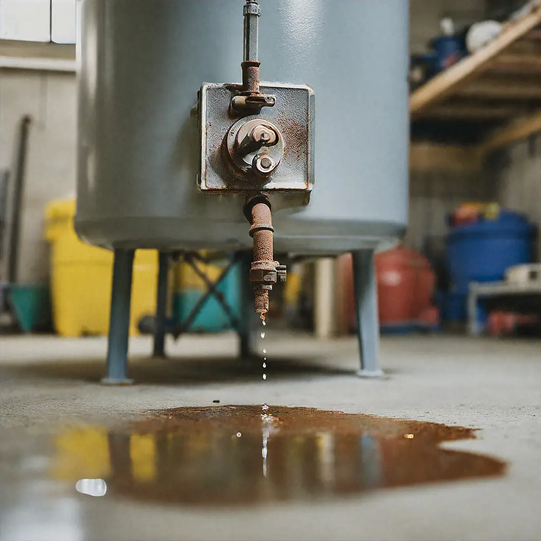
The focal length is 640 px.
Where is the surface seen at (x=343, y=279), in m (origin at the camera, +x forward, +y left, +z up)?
(3.88, -0.44, -0.06)

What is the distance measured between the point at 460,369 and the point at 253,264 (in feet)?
3.14

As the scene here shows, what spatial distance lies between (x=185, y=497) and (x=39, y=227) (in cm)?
409

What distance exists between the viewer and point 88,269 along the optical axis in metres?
3.77

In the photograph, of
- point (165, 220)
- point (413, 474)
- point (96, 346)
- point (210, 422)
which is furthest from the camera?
point (96, 346)

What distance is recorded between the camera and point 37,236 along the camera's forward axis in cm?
442

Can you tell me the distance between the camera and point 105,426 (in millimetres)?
1000

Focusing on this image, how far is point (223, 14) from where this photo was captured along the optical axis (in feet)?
4.56

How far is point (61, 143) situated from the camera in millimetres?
4504

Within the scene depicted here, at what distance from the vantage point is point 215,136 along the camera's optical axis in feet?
4.15

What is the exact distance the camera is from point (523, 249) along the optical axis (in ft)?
12.9

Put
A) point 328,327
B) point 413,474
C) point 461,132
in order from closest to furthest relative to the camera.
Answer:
point 413,474, point 328,327, point 461,132

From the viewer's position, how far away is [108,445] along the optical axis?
2.86 ft

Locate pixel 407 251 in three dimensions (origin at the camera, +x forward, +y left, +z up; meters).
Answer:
(4.16, -0.89, 0.13)

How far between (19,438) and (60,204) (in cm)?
307

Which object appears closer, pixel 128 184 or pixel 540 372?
pixel 128 184

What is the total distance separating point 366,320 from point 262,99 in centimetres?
68

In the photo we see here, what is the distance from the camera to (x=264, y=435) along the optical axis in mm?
931

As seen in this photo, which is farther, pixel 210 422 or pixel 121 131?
pixel 121 131

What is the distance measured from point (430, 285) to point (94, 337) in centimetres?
212

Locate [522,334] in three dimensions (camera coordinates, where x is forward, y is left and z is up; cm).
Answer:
(364, -143, -36)

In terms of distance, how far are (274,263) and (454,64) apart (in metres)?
2.69

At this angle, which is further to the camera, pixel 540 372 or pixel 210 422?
pixel 540 372
